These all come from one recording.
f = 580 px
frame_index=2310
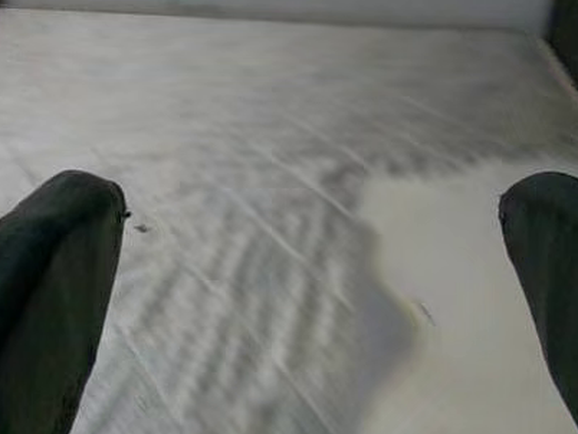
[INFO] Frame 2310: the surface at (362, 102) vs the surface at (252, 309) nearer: the surface at (252, 309)
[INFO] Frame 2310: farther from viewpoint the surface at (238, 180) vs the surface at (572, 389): the surface at (238, 180)
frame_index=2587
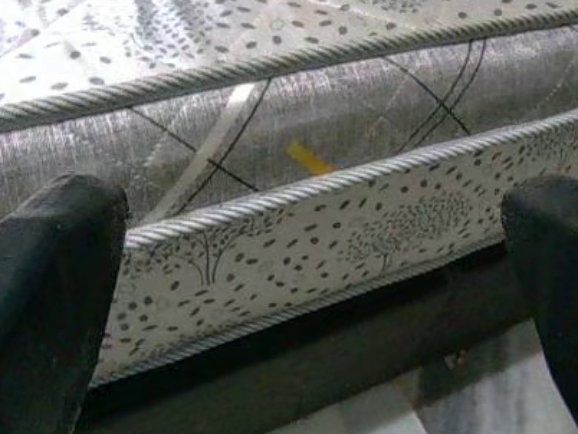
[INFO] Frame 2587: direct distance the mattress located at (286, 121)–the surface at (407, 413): 45.5 centimeters
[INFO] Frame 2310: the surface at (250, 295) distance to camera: 56.6 centimeters
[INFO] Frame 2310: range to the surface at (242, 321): 53.9 centimeters
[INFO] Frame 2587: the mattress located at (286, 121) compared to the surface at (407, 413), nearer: the mattress located at (286, 121)
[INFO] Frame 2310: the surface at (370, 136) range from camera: 81.5 centimeters
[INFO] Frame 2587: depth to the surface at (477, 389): 69.0 centimeters
